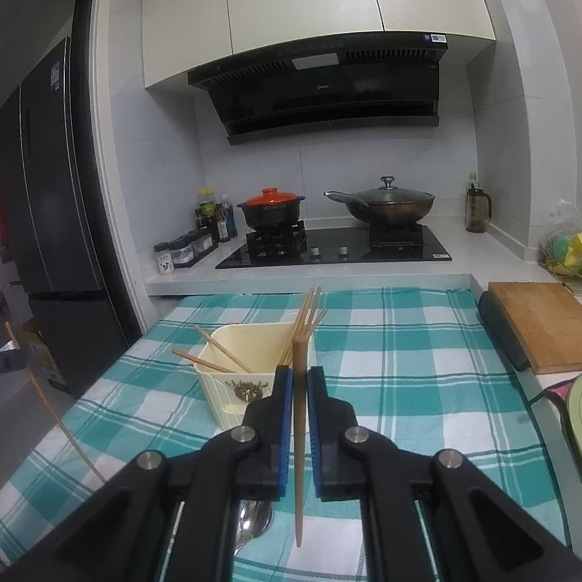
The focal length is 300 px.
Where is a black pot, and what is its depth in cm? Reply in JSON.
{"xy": [271, 215], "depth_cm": 103.3}
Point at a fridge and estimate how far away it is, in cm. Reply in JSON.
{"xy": [60, 240], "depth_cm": 93.9}
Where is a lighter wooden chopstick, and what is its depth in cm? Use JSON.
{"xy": [229, 356], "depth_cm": 45.2}
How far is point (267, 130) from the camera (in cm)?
112.7
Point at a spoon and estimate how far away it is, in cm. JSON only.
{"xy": [254, 519], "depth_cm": 28.1}
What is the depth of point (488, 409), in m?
0.386
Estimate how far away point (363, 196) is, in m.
0.966
